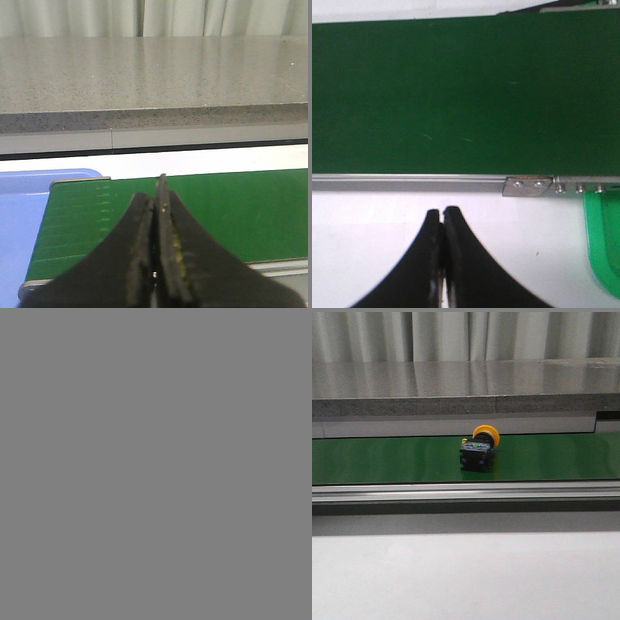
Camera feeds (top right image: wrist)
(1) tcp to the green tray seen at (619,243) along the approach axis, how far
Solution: approx. 5.3 in
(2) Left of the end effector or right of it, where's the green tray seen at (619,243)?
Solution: right
